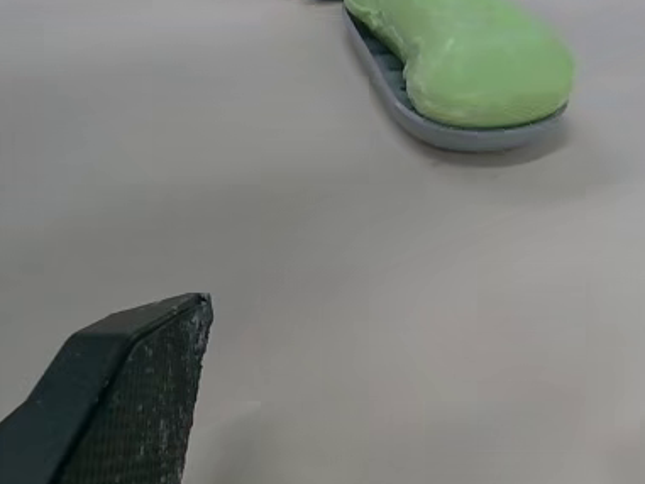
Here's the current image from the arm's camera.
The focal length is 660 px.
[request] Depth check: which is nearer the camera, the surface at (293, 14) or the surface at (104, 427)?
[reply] surface at (104, 427)
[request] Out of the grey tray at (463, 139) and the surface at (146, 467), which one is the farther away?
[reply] grey tray at (463, 139)
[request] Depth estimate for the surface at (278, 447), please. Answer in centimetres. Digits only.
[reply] 12.3
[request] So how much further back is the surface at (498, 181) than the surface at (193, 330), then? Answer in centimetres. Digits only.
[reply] 9.5
